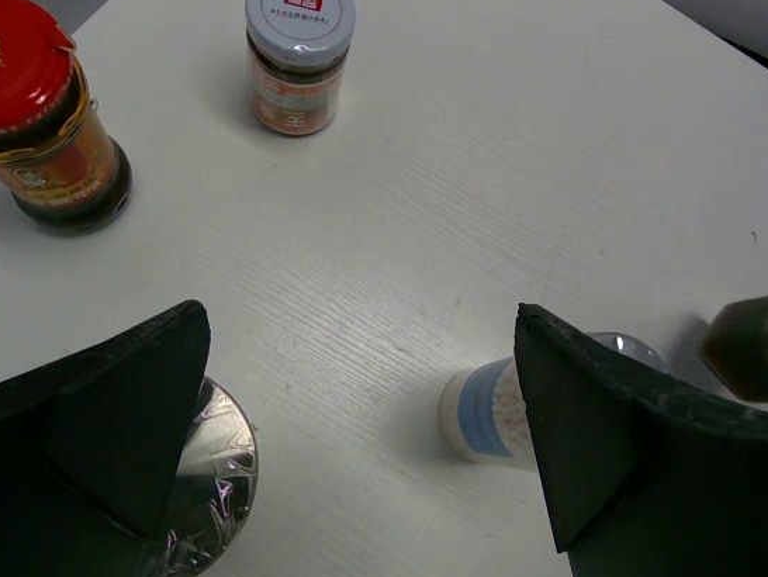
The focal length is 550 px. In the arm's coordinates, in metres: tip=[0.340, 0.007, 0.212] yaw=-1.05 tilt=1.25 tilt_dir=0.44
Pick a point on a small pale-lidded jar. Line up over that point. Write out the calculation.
Small pale-lidded jar: at (300, 9)
Where the gripper would land: (293, 392)
Error right in the image ≈ -0.017 m
Error up in the image ≈ 0.194 m
Image right, in the arm's axes = (cos(yaw), sin(yaw)) = (cos(-1.05), sin(-1.05)) = (0.498, -0.867)
Image up, in the arm's axes = (-sin(yaw), cos(yaw)) = (0.867, 0.498)
Move = error right × image right + error up × image up = -0.017 × (0.498, -0.867) + 0.194 × (0.867, 0.498) = (0.160, 0.111) m
Target = tip + move = (0.340, 0.007) + (0.160, 0.111) = (0.500, 0.118) m
Length of the move = √(0.160² + 0.111²) = 0.195 m
Already lined up (within 0.02 m)? 0.195 ≥ 0.02, so no
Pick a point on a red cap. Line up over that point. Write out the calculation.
Red cap: at (6, 49)
Where the gripper would land: (293, 392)
Error right in the image ≈ -0.134 m
Error up in the image ≈ 0.117 m
Image right, in the arm's axes = (cos(yaw), sin(yaw)) = (cos(-1.05), sin(-1.05)) = (0.498, -0.867)
Image up, in the arm's axes = (-sin(yaw), cos(yaw)) = (0.867, 0.498)
Move = error right × image right + error up × image up = -0.134 × (0.498, -0.867) + 0.117 × (0.867, 0.498) = (0.035, 0.174) m
Target = tip + move = (0.340, 0.007) + (0.035, 0.174) = (0.375, 0.181) m
Length of the move = √(0.035² + 0.174²) = 0.177 m
Already lined up (within 0.02 m)? 0.177 ≥ 0.02, so no
